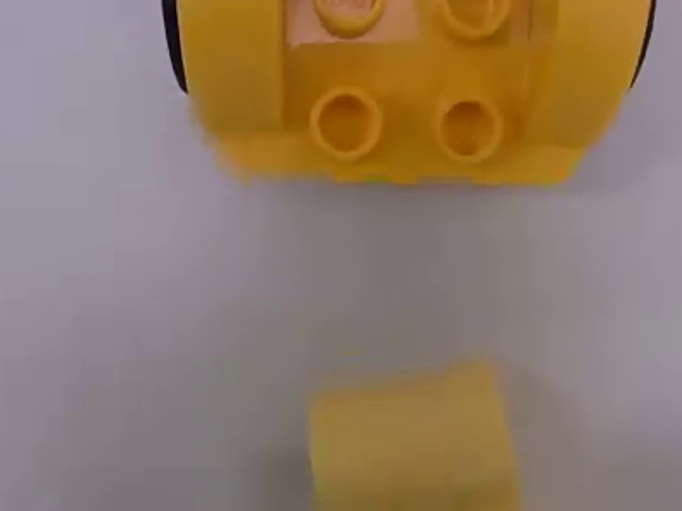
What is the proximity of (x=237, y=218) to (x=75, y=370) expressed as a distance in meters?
0.039

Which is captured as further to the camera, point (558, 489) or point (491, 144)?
point (558, 489)

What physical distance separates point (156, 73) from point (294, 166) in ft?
0.106

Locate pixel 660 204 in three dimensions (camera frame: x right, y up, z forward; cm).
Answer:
(5.5, 0.9, 11.5)

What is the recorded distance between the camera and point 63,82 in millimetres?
111

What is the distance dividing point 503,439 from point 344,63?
0.197 feet

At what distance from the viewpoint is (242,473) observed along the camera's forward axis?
123mm

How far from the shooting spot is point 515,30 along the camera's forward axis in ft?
0.286

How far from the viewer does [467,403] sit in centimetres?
10.6

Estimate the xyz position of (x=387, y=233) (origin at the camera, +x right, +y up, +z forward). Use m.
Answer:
(0.008, 0.004, 0.115)

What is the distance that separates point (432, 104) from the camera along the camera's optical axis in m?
0.090

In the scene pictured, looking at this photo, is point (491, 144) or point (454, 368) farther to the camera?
point (454, 368)

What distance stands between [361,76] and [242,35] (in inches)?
0.65

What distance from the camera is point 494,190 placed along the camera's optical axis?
11.4 centimetres

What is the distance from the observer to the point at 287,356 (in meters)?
0.119

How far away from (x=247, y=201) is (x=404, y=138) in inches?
1.33

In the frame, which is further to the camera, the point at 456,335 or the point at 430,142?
the point at 456,335

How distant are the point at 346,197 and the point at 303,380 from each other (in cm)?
3.3

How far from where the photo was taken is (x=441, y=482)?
0.099m

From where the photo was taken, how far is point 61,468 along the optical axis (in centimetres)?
12.2

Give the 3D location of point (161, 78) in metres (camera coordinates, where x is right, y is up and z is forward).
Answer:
(-0.028, 0.028, 0.111)
